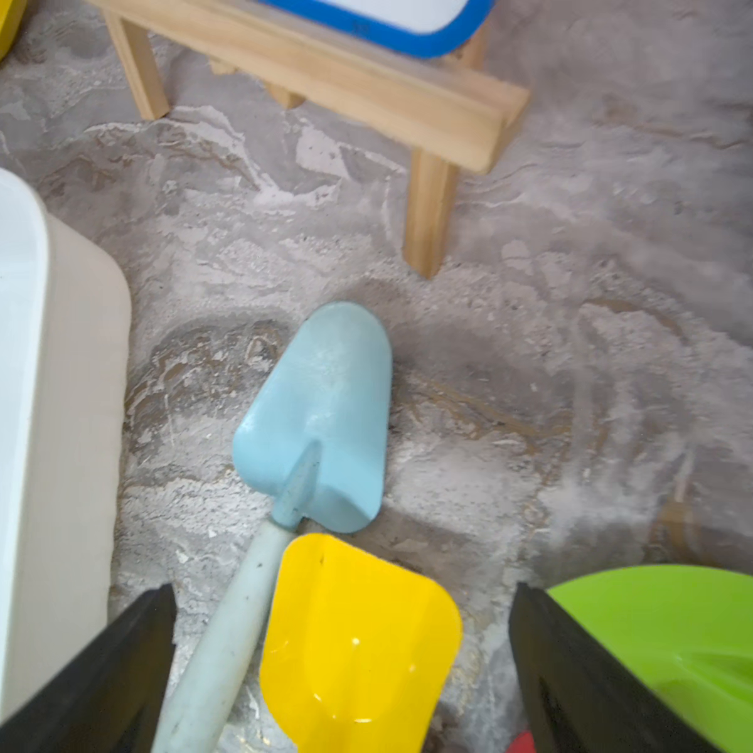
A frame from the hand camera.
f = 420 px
How far away along the pointing direction is the empty storage box at pixel <87, 404> from the gripper fingertips (inches)? A rough figure will do.
Answer: Estimated 4 in.
Based on this wrist cam shot, is the pale-blue shovel at pixel <322, 418> left of where the TCP is now?
Answer: Yes
Lateral shift needed to align the end effector with the empty storage box at pixel <87, 404> (inches)? A rough figure will do.
Answer: 5 in to the left to line up with the empty storage box at pixel <87, 404>.
Along the gripper's pointing direction, would the pale-blue shovel at pixel <322, 418> lie beyond a 8 in advance?
Answer: No
